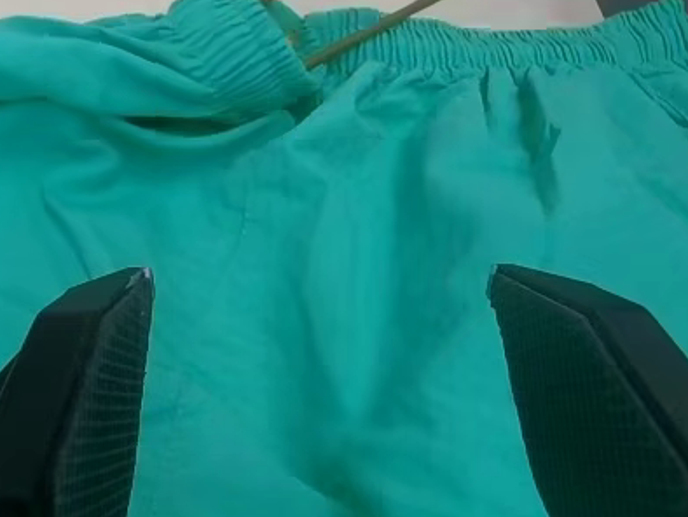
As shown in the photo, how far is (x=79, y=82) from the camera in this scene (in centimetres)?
17.4

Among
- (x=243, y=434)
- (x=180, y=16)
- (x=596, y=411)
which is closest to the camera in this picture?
(x=596, y=411)

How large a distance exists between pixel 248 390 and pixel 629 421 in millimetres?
108

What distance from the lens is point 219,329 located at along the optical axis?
175mm

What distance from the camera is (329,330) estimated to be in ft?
0.570

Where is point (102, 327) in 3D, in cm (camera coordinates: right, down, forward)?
(-2.7, 0.8, 7.5)

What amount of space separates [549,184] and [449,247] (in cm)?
4.4

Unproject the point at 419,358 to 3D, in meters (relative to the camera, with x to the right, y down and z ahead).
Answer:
(0.018, 0.024, 0.169)

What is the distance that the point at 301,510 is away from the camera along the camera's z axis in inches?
5.67

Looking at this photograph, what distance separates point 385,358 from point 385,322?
0.012 metres

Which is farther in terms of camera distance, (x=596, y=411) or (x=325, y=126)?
(x=325, y=126)

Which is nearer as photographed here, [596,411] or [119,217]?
[596,411]

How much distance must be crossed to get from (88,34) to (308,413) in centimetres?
12.1

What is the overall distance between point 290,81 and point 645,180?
0.379ft

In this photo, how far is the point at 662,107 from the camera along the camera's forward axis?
10.05 inches

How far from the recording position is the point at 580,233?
0.206 metres

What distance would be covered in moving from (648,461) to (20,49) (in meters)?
0.165

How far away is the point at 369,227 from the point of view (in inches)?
7.83

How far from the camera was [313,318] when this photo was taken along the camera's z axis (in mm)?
177

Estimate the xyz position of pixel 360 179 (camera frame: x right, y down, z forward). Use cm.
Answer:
(0.5, -2.4, 20.9)

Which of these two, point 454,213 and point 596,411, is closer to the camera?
point 596,411

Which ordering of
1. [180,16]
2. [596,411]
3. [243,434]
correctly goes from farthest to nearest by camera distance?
[180,16]
[243,434]
[596,411]

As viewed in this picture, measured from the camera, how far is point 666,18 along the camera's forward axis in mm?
277
